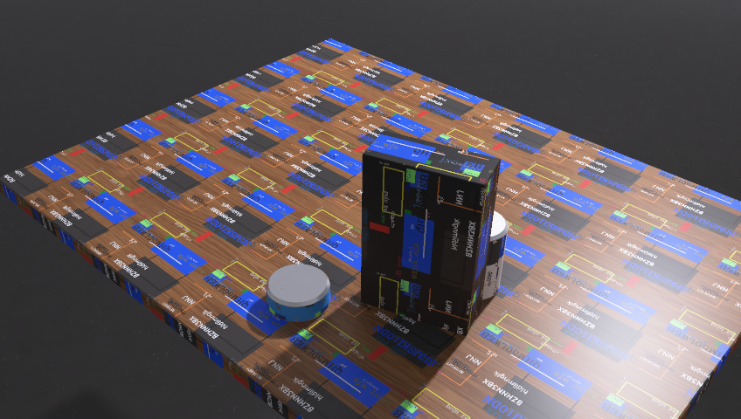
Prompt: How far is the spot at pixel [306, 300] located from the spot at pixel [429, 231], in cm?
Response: ~19.1 cm

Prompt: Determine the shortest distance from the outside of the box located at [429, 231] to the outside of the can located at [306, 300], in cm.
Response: ~4.1 cm

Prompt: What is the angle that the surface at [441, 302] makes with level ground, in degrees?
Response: ~90°

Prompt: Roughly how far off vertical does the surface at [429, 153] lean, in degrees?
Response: ~90°

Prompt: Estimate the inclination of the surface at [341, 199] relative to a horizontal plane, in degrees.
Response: ~0°

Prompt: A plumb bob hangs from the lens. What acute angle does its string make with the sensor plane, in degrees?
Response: ~36°

